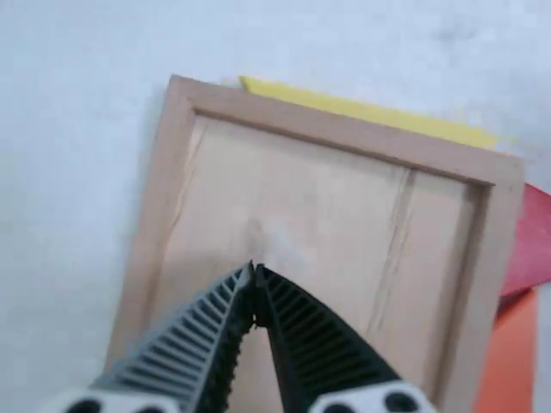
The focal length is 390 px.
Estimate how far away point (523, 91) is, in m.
0.156
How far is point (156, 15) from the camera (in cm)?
16.8
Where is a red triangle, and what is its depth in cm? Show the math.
Pixel: (529, 241)
Edge pixels: (525, 289), (546, 193)
Size in the image = sqrt((546 - 525)**2 + (289 - 193)**2) = 98 px
Physical size ~ 3.8 cm
Distance = focal length * physical size / size in the image = 390 * 3.8 / 98 = 15.1 cm
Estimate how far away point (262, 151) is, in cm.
15.7
